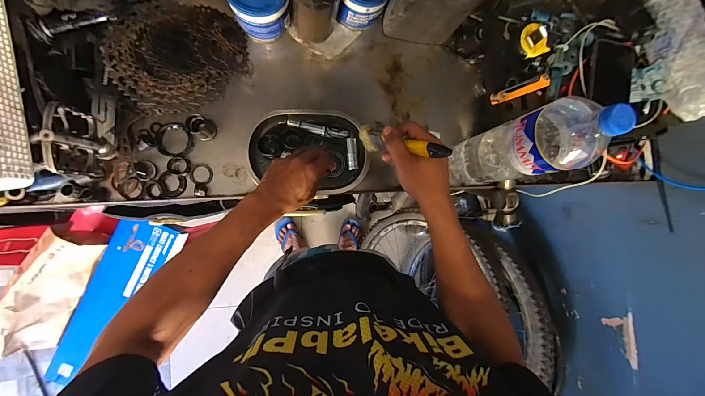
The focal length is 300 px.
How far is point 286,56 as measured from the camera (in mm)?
568

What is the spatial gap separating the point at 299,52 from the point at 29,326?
97.3 cm

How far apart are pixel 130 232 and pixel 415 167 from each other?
2.832 feet

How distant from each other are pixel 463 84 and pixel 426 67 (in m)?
0.086

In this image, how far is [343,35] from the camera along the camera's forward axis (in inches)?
22.83

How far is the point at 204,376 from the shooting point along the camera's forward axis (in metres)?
0.274

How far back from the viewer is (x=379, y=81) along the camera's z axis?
590mm

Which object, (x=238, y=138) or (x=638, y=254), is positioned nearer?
(x=238, y=138)

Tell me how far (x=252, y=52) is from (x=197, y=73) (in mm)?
106

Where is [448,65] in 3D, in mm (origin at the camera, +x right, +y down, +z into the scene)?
(197, -272, 612)

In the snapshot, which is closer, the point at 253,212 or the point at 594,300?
the point at 253,212

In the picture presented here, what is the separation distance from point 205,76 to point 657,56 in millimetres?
822

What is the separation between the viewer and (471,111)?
612 mm

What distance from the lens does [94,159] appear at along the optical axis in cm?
48.3

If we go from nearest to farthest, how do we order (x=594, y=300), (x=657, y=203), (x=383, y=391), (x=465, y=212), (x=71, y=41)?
1. (x=383, y=391)
2. (x=71, y=41)
3. (x=657, y=203)
4. (x=594, y=300)
5. (x=465, y=212)

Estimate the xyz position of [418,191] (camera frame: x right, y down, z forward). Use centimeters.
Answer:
(9.0, -0.8, 40.7)

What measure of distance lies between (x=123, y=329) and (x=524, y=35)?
2.408 ft

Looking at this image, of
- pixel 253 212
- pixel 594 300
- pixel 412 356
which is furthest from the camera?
pixel 594 300

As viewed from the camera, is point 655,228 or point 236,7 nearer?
point 236,7

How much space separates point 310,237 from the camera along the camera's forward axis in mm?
1395

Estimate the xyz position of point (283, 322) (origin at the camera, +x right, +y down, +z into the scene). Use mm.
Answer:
(-75, 135, 323)

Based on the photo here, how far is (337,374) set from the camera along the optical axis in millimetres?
250

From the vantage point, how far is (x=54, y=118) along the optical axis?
40.1 centimetres
